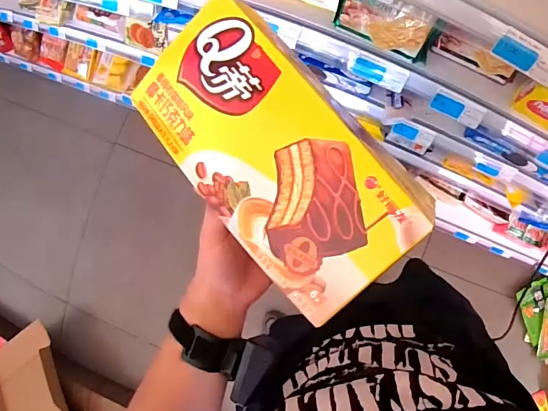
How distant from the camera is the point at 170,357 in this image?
38.8cm

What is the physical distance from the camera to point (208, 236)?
37.9 centimetres

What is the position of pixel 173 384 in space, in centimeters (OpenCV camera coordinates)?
(-10.3, 15.4, 37.4)

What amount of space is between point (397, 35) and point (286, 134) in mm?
361

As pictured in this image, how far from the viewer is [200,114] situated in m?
0.306

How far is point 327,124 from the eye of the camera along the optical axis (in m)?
0.271

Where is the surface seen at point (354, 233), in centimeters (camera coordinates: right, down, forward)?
(5.0, 1.8, 27.1)

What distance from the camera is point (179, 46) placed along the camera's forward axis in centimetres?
30.8

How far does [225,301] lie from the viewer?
390 mm

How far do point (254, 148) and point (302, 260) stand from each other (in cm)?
8.0

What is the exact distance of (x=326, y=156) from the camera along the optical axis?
27.2 cm

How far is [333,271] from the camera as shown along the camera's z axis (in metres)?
0.279

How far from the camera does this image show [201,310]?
39.2 centimetres

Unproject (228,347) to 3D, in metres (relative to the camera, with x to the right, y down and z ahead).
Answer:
(-0.047, 0.127, 0.392)
